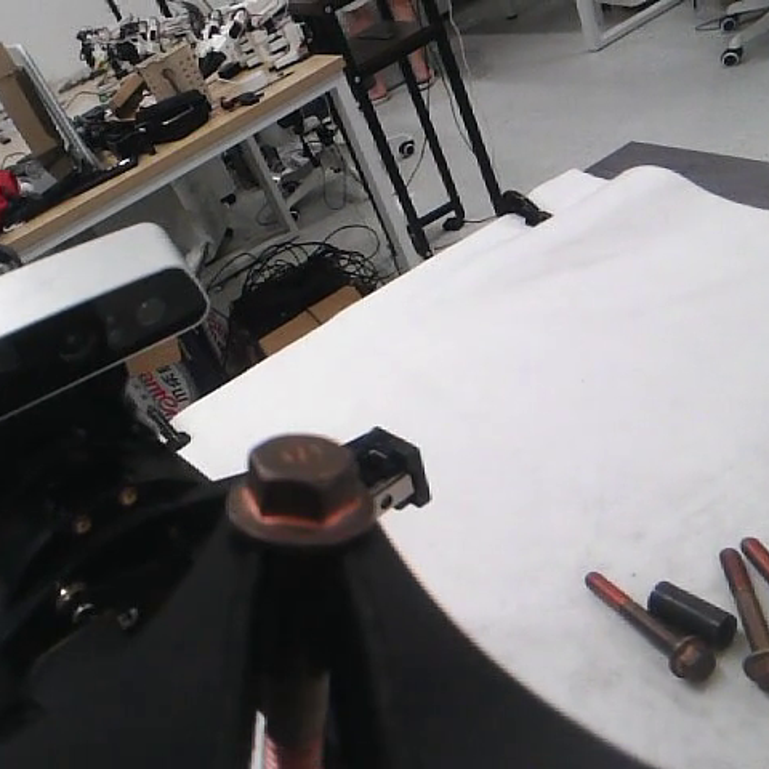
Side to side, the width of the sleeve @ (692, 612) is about 1.8 cm.
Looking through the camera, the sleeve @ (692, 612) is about 35.9 cm away.
